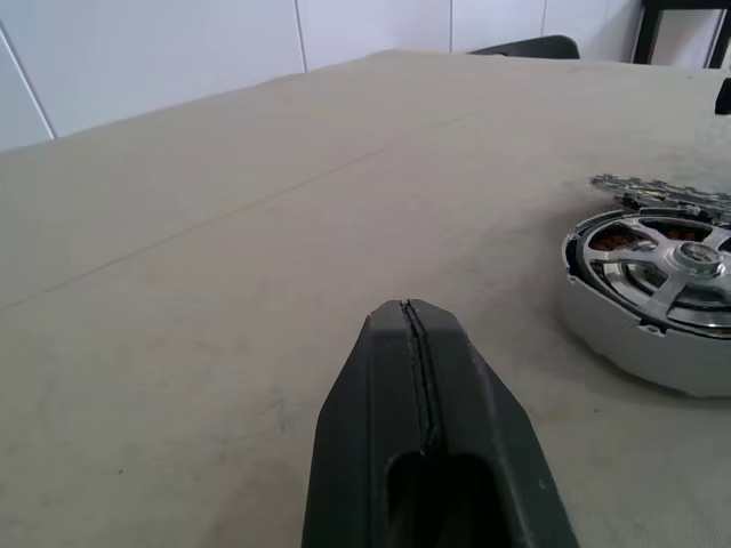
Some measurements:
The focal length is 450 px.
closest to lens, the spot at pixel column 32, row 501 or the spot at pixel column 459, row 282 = The spot at pixel column 32, row 501
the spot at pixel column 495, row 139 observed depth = 0.381 m
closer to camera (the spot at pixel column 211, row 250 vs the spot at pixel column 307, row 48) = The spot at pixel column 211, row 250
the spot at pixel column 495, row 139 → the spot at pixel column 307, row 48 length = 0.475 m
